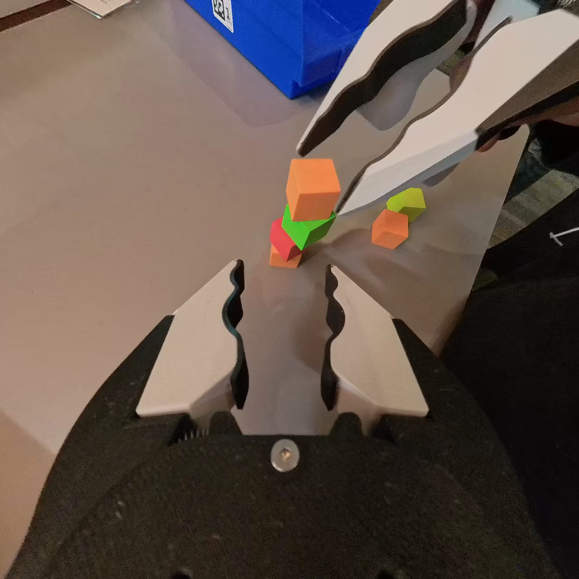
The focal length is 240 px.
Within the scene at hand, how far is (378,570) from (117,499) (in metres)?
0.046

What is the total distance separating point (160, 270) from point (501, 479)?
229mm

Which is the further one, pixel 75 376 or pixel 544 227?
pixel 544 227

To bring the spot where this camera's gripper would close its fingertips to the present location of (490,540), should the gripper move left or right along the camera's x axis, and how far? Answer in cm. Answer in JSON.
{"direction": "right", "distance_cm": 3.3}

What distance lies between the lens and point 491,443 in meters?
0.056

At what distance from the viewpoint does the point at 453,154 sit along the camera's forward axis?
0.105m

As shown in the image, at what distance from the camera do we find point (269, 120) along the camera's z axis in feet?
0.950

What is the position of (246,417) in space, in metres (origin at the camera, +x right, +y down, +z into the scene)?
(-0.032, 0.096, 0.182)

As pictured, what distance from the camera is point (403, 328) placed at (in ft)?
0.289

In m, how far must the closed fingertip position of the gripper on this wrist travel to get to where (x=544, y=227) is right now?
0.553

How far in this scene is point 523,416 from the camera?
15.1 cm

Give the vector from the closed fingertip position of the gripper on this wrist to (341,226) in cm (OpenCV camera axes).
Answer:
(5.5, -5.2, 10.3)

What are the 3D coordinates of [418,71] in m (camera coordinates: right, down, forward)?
(0.071, -0.121, 0.134)

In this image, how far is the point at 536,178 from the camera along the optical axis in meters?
0.885

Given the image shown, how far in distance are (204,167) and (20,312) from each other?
0.196m

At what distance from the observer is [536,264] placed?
226mm

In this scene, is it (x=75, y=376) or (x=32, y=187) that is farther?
(x=32, y=187)

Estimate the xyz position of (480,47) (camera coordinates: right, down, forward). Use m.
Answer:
(0.076, -0.096, 0.097)

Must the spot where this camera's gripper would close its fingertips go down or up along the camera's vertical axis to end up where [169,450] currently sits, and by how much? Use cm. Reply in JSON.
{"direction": "down", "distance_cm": 4.8}

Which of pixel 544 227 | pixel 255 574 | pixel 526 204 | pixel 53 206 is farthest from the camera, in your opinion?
pixel 526 204

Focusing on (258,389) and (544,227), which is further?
(544,227)

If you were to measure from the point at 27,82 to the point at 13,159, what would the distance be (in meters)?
0.101

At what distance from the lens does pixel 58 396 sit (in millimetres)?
168

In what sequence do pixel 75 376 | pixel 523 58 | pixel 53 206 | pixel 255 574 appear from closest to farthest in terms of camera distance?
pixel 255 574, pixel 523 58, pixel 75 376, pixel 53 206

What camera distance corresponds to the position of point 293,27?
0.794ft

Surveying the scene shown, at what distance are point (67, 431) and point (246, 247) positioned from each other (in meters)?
0.185

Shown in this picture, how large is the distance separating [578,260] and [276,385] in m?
0.261
